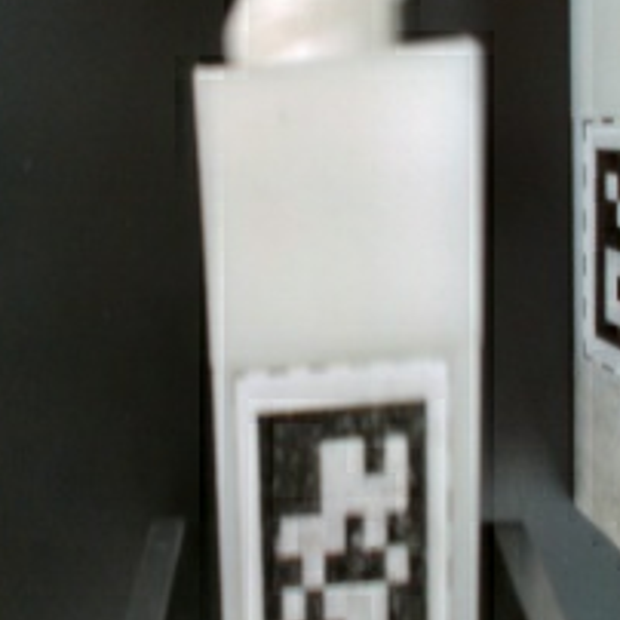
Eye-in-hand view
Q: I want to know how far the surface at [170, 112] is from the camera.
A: I'd estimate 7.8 centimetres.
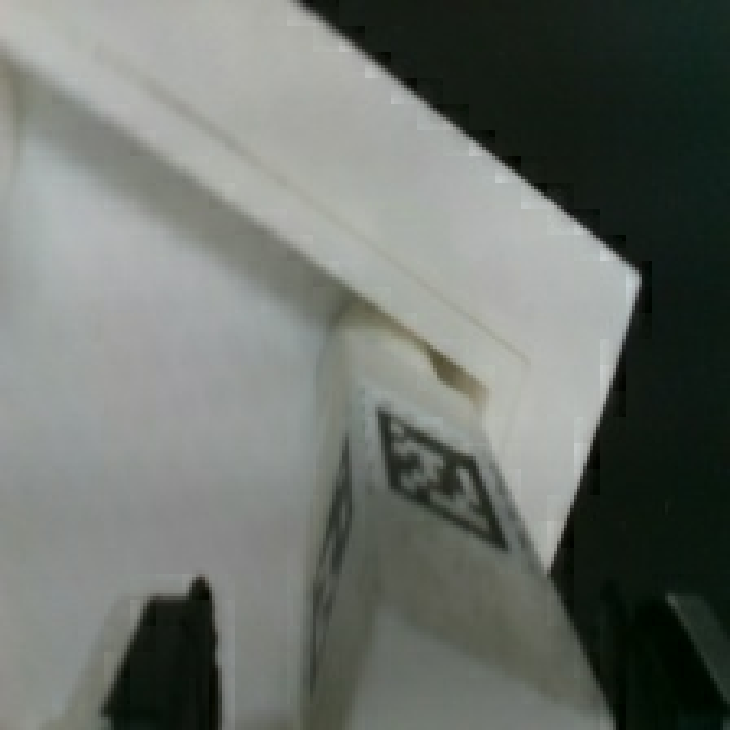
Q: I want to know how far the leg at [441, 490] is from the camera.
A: I'd estimate 8.2 centimetres.
